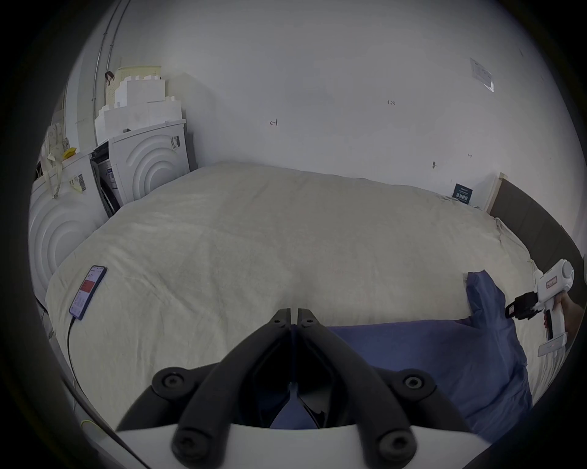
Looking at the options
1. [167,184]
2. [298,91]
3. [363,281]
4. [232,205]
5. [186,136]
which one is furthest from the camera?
[186,136]

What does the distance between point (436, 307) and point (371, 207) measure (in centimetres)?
40.4

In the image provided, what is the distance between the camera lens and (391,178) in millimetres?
889

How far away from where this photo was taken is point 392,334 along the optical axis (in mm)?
163

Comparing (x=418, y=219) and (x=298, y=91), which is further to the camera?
(x=298, y=91)

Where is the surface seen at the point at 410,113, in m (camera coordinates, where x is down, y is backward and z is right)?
(-0.663, -0.646, 0.637)

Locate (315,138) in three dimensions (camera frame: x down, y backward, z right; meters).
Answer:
(-0.546, -0.872, 0.124)

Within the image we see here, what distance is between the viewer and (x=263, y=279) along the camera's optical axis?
0.305 metres

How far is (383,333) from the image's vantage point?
0.544 ft

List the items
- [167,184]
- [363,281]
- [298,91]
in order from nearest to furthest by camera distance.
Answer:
1. [363,281]
2. [167,184]
3. [298,91]

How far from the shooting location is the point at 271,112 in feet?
2.731

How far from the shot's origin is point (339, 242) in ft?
1.316

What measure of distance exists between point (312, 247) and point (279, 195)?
28.7cm

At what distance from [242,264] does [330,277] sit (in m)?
0.173

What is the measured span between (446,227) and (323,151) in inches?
28.99

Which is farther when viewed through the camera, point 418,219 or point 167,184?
point 167,184

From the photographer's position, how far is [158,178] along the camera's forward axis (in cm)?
76.7

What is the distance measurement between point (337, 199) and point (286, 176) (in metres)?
0.305

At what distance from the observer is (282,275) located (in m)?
0.315

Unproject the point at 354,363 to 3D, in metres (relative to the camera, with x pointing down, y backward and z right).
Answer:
(0.052, -0.054, 0.024)

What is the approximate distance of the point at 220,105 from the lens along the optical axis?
838 mm

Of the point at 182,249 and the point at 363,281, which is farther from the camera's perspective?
the point at 182,249

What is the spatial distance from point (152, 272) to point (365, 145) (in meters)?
1.058
